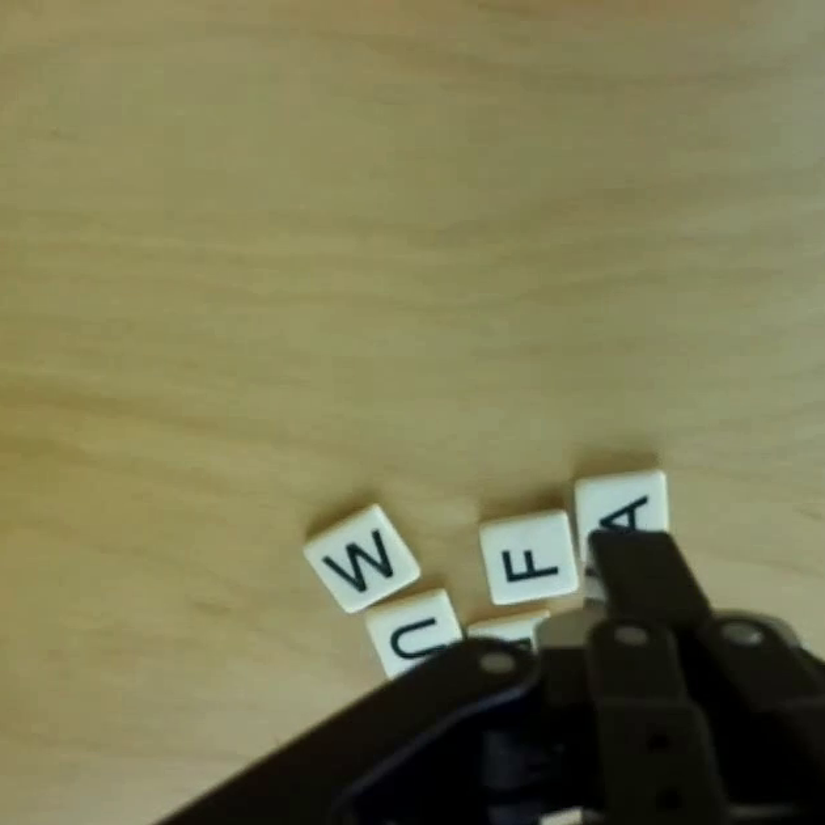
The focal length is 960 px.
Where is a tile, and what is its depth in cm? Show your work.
Position in the image: (626, 495)
Opposite edges: (575, 520), (669, 506)
Size in the image = √((669 - 575)² + (520 - 506)²) = 95 px
Physical size ≈ 1.9 cm
Depth = focal length × physical size / size in the image = 960 × 1.9 / 95 = 19.2 cm
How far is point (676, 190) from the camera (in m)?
0.176
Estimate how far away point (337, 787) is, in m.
0.097
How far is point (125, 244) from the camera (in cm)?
17.8
